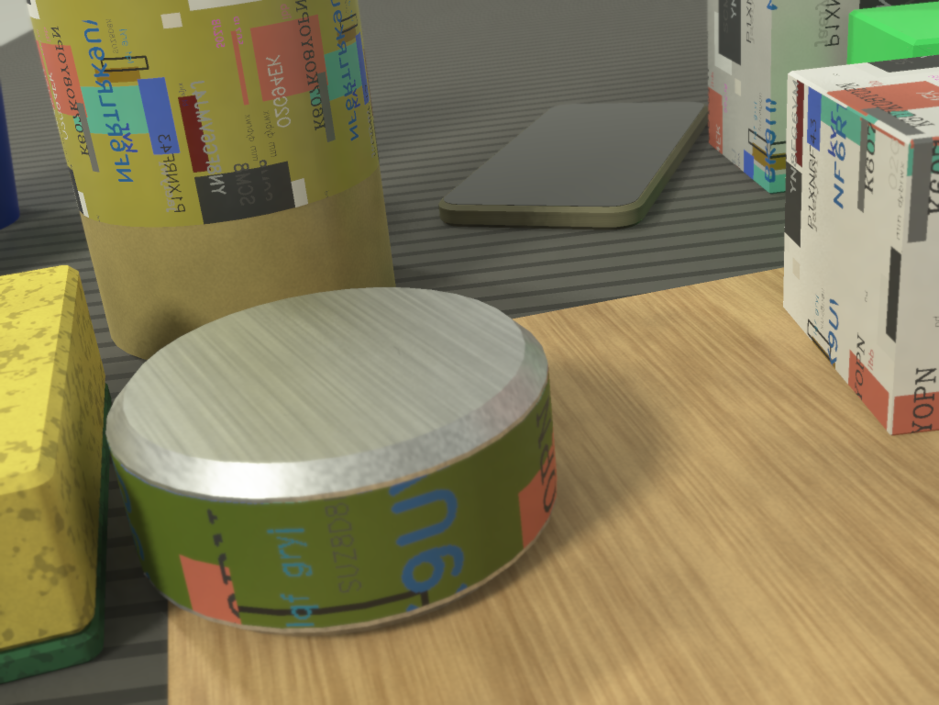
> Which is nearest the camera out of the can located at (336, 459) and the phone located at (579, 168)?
the can
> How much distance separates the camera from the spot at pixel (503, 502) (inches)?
7.8 inches
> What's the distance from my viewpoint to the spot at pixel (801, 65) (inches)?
14.9 inches
